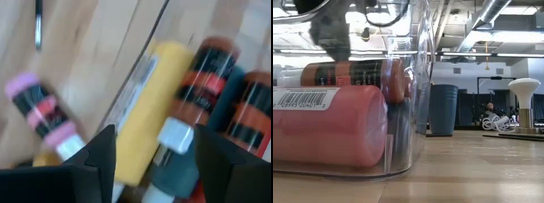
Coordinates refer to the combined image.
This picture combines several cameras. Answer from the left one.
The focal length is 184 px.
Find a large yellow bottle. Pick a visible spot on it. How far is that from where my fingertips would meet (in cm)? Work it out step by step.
Where the fingertips would meet: at (153, 135), depth ~ 11.0 cm
Large yellow bottle: at (146, 107), depth ~ 16.6 cm
Forward = object depth - fingertip depth = 16.6 - 11.0 = 5.6 cm
Right of the fingertips ~ -0.1 cm
Down from the fingertips ~ -1.5 cm
Total distance = sqrt(forward**2 + right**2 + down**2) = sqrt(5.6**2 + (-0.1)**2 + (-1.5)**2) = 5.8 cm
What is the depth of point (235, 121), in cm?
14.7
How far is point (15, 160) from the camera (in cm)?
19.9
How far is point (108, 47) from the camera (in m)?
0.217
